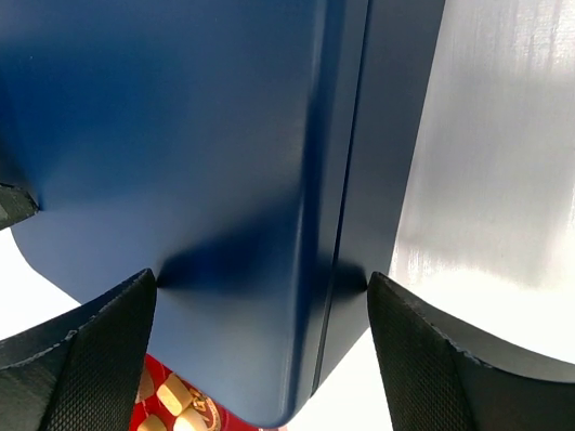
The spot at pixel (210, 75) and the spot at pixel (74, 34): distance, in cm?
roughly 5.9 centimeters
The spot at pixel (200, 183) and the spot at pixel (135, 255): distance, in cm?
roughly 4.9 centimeters
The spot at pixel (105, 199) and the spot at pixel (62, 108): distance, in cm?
roughly 3.5 centimeters
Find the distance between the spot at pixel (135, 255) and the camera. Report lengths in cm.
The depth is 14.7 centimeters.
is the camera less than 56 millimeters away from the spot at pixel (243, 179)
no
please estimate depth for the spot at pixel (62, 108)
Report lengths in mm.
146 millimeters, roughly.
